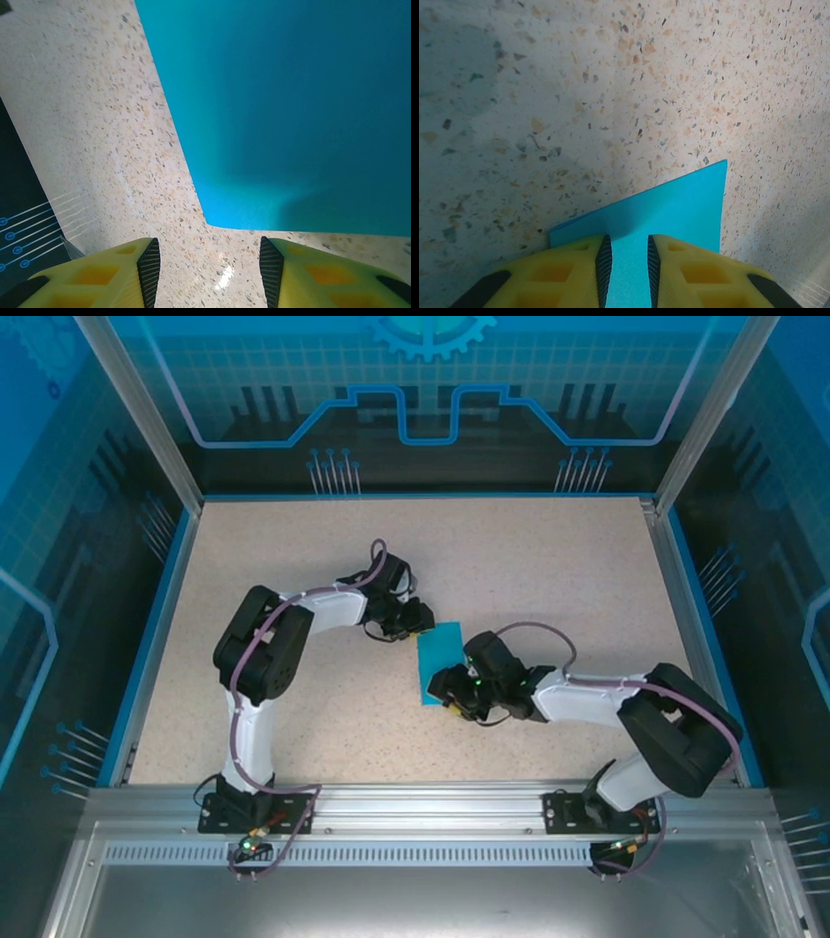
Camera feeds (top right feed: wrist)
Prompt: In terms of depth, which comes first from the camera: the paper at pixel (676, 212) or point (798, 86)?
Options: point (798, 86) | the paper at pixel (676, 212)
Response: the paper at pixel (676, 212)

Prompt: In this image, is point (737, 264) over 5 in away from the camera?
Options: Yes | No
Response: No

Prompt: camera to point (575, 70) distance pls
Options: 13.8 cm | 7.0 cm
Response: 7.0 cm

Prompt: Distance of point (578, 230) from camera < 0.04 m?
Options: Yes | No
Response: No

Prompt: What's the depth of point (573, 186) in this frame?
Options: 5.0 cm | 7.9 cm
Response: 7.9 cm

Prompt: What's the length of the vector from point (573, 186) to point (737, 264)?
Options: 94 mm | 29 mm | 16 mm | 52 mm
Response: 52 mm

